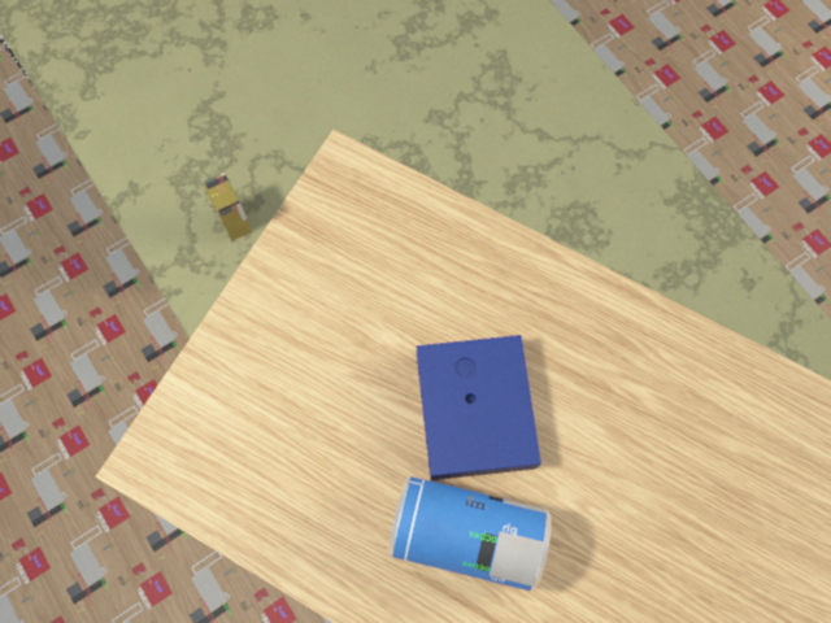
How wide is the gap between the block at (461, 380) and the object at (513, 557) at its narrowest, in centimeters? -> 0.5
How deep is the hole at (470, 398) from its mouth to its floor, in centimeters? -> 0.9
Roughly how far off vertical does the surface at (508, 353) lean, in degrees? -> 90
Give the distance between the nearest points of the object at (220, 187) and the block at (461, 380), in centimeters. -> 19.9
